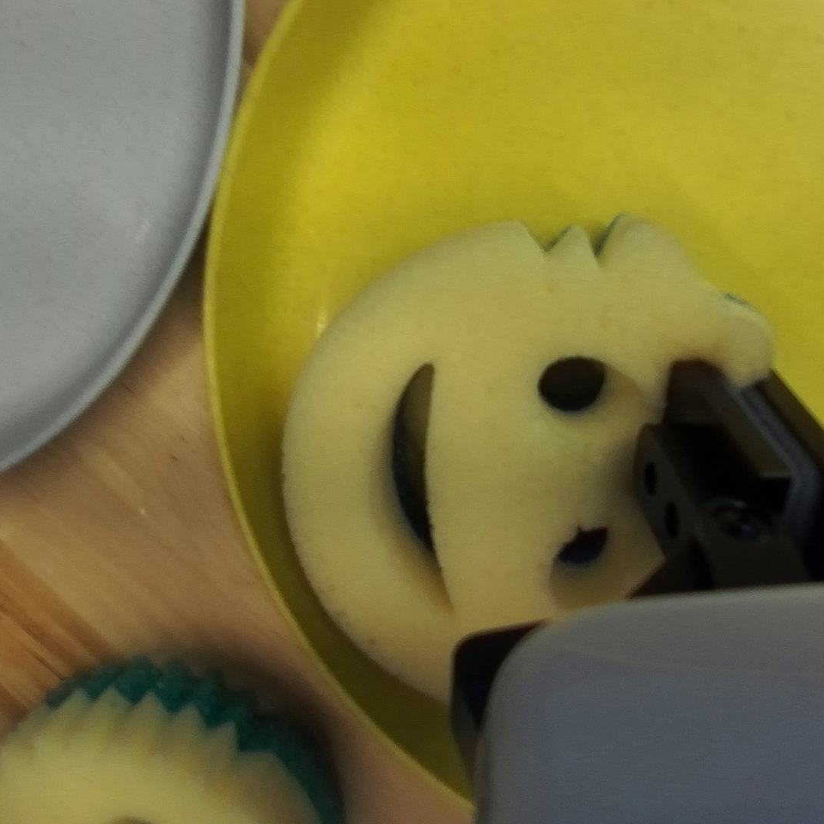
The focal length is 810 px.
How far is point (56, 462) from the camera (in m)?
0.218
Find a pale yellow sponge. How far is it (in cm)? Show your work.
Position in the image: (494, 442)
Edges: (337, 623), (672, 239)
Span in the image = √((672 - 337)² + (623 - 239)²) = 510 px
True span ≈ 10.6 cm
Distance = focal length × true span / span in the image = 810 × 10.6 / 510 = 16.8 cm
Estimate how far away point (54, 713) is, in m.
0.201
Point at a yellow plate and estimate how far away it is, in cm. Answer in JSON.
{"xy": [517, 107], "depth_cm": 18.1}
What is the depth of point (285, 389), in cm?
19.8
